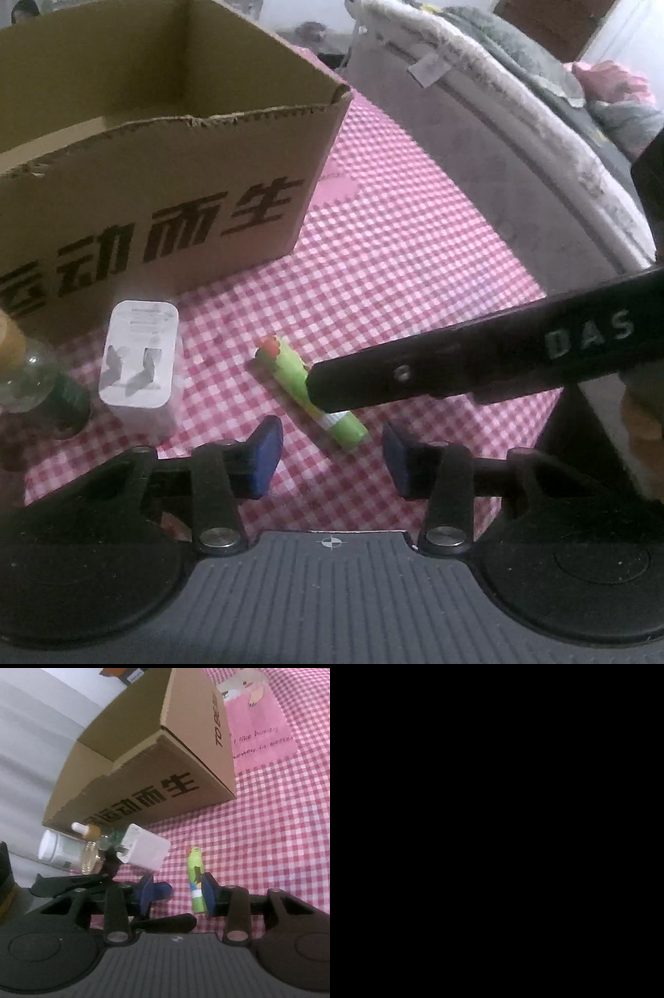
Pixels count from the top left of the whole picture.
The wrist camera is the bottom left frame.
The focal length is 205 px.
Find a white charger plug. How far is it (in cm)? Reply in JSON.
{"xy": [143, 851], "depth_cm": 23.2}
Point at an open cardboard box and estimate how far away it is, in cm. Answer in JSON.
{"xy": [168, 756], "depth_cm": 16.3}
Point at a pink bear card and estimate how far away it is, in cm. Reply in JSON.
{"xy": [258, 735], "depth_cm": 21.4}
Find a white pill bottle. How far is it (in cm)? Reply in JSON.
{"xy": [54, 852], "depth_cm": 28.2}
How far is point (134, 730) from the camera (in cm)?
36.7
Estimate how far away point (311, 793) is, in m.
0.15
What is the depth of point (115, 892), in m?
0.08
